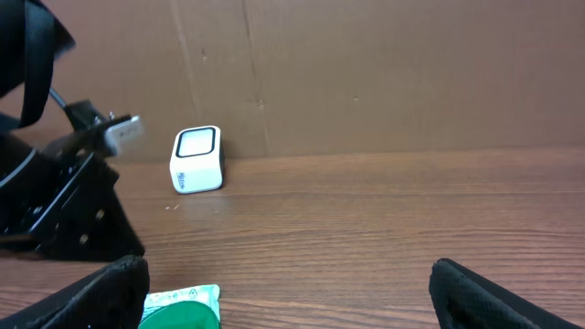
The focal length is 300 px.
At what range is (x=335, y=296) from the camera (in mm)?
306

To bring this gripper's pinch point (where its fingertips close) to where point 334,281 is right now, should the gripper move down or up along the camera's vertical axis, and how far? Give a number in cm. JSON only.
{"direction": "down", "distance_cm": 9.4}

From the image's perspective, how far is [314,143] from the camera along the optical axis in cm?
63.2

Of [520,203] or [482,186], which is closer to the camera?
[520,203]

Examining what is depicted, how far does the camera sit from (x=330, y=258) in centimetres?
35.7

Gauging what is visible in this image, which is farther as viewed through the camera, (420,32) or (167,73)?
(167,73)

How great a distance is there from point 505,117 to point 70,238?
2.175 ft

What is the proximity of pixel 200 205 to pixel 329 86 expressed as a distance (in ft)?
1.068

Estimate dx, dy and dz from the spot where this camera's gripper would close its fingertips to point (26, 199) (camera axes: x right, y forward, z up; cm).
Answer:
(-16.5, 9.0, 1.2)

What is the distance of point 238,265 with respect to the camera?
1.192 ft

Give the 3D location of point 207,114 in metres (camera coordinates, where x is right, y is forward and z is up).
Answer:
(-0.178, 0.645, 0.106)

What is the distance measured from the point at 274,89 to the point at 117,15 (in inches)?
13.57

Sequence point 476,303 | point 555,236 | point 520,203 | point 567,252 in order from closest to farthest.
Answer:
point 476,303, point 567,252, point 555,236, point 520,203

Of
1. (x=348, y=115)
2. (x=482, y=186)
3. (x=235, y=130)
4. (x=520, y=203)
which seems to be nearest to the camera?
(x=520, y=203)

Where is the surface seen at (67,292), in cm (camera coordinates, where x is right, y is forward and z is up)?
(-5.1, 6.7, -2.9)

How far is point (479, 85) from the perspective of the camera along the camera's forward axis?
52.9 centimetres

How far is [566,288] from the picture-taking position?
284 mm

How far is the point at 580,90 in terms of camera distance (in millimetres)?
506

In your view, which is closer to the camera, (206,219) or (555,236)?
(555,236)

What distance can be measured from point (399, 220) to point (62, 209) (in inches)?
14.58

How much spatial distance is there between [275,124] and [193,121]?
7.36 inches

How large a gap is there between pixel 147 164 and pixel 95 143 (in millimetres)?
505

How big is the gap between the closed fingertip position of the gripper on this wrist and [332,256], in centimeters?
28.1

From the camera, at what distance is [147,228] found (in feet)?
1.506

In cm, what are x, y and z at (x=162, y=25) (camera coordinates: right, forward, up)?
(-25.0, 57.8, 27.1)

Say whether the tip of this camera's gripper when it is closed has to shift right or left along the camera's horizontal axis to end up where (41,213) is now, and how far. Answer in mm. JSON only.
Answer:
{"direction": "left", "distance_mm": 153}

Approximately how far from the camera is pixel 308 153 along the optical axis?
2.112 feet
